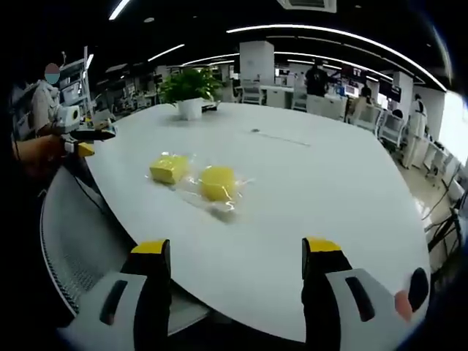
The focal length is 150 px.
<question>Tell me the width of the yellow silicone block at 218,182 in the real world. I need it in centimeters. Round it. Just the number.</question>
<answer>7</answer>
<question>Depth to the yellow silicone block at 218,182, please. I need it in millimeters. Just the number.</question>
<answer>307</answer>
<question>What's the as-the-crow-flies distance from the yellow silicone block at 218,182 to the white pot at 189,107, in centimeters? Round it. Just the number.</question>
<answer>67</answer>
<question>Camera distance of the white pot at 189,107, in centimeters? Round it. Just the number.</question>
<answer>81</answer>
